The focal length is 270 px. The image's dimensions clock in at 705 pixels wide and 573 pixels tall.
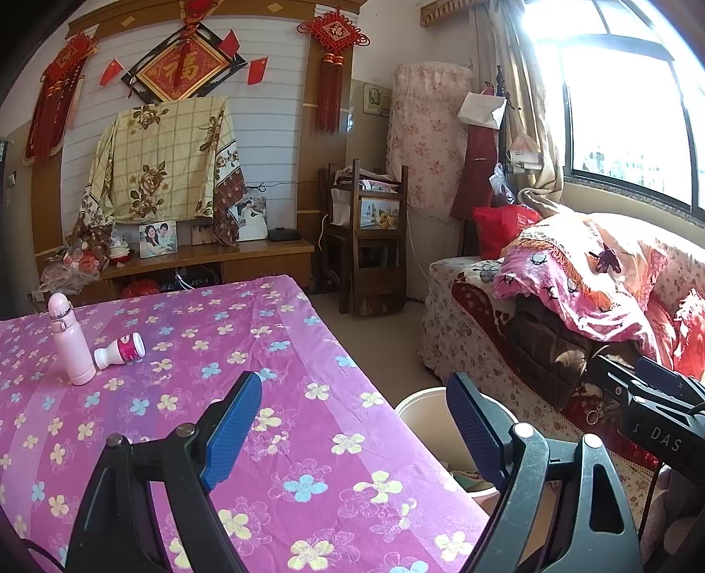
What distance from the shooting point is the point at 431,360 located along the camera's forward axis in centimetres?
108.9

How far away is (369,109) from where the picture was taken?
5.498ft

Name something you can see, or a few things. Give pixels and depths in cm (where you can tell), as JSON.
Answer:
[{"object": "table", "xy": [273, 379], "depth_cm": 40.5}, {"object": "upright pink flask", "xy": [71, 342]}, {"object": "bin", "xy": [423, 410], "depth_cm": 51.9}, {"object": "small bottle", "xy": [120, 349]}]

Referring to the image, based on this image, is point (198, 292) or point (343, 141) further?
point (343, 141)

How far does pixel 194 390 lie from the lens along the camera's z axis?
1.164ft

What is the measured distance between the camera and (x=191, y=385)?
1.193ft

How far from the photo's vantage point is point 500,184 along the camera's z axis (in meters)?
1.122

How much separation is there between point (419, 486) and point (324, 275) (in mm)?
1715

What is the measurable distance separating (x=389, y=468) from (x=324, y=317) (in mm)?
1356

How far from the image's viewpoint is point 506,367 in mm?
685

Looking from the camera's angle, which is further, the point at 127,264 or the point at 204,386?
the point at 127,264

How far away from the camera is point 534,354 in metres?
0.565

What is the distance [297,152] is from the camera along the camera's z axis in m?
1.597

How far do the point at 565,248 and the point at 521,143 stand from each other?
0.991m

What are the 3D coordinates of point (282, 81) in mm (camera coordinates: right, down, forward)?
(-468, -1491, 1323)

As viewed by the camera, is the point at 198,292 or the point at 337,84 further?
the point at 337,84

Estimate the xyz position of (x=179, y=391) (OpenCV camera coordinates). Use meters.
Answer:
(-0.270, 0.139, 0.346)

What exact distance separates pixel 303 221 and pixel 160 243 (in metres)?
0.968
